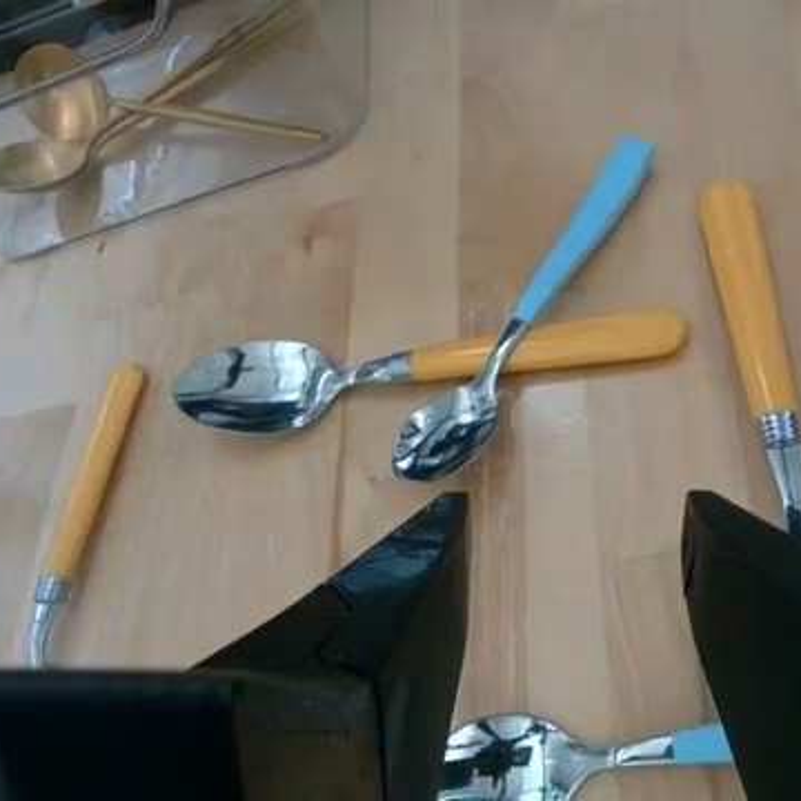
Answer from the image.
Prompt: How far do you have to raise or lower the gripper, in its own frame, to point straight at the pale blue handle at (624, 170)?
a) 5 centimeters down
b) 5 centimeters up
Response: b

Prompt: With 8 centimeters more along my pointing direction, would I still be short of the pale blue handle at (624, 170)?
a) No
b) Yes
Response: b

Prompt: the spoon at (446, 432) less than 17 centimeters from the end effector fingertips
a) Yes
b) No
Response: a

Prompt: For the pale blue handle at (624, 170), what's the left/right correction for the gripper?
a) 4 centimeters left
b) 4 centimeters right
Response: b

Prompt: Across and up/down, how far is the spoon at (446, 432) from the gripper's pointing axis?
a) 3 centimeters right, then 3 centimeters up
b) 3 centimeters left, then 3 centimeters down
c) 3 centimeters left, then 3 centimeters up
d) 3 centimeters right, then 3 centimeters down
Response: b

